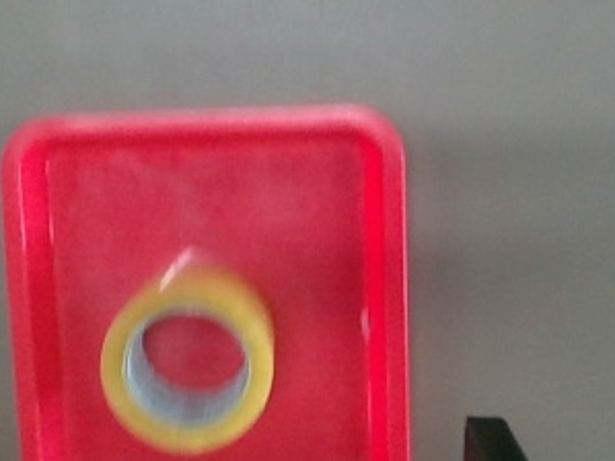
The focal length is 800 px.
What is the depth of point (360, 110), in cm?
51.9
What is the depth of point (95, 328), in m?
0.562
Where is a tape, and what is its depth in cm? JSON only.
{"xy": [182, 420], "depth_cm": 52.5}
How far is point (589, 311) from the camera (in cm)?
55.5
